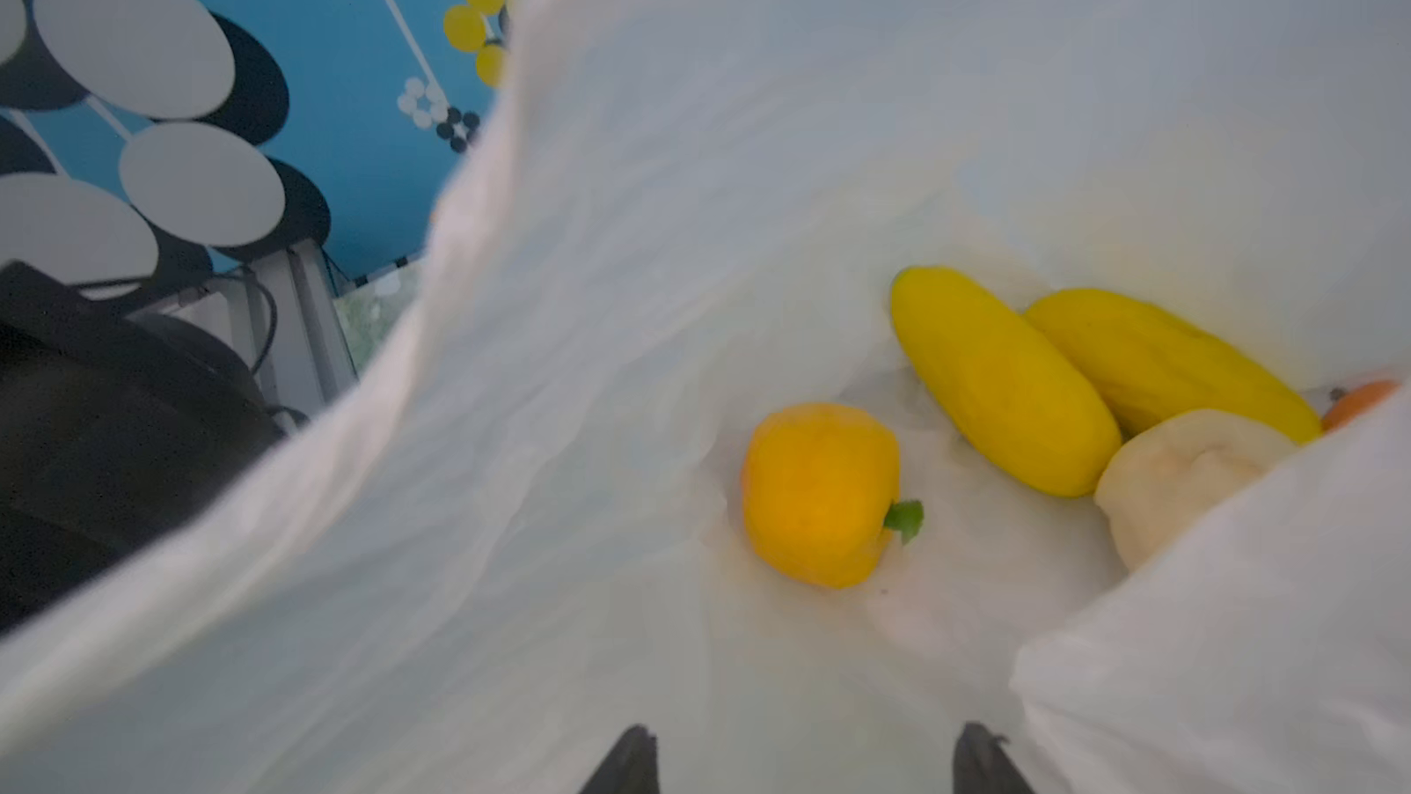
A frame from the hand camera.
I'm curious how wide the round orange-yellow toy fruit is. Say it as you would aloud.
fifty-seven millimetres
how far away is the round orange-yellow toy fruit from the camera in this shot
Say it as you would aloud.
two hundred eight millimetres
